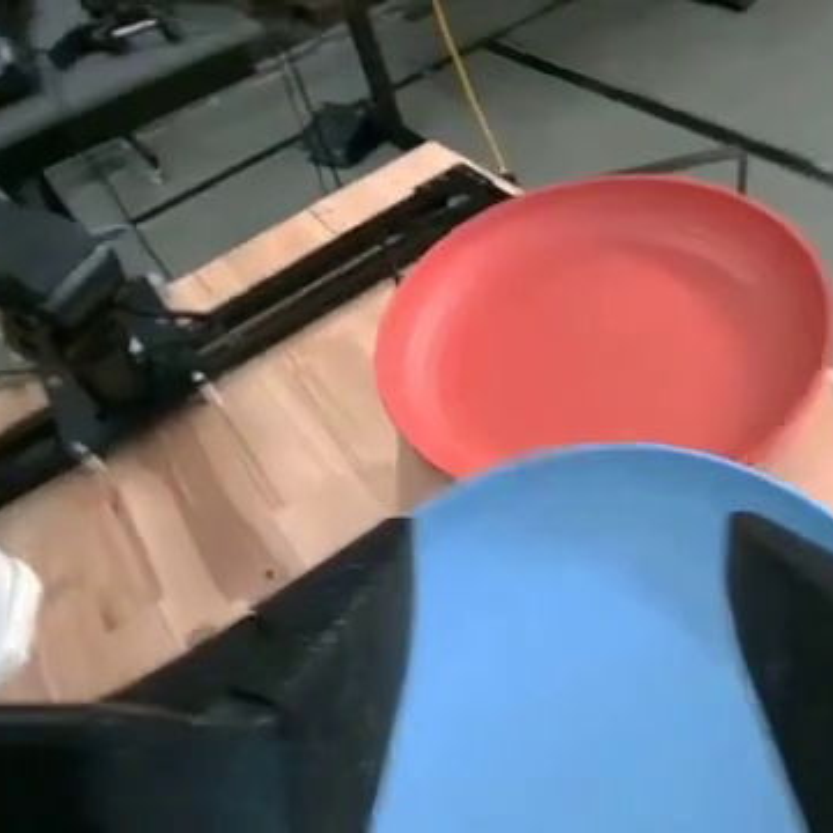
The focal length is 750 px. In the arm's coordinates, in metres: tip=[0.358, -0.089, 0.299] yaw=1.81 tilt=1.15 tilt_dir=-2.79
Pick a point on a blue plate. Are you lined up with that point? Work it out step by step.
Blue plate: pixel (581, 625)
Going straight down, the gripper lands: below the image
Error right in the image ≈ -0.017 m
Error up in the image ≈ 0.061 m
Image right, in the arm's axes = (cos(yaw), sin(yaw)) = (cos(1.81), sin(1.81)) = (-0.237, 0.972)
Image up, in the arm's axes = (-sin(yaw), cos(yaw)) = (-0.972, -0.237)
Move = error right × image right + error up × image up = -0.017 × (-0.237, 0.972) + 0.061 × (-0.972, -0.237) = (-0.055, -0.031) m
New position = tip + move = (0.358, -0.089) + (-0.055, -0.031) = (0.303, -0.120) m
Length of the move = √((-0.055)² + (-0.031)²) = 0.063 m
Lined up (within 0.02 m)? 0.063 ≥ 0.02, so no
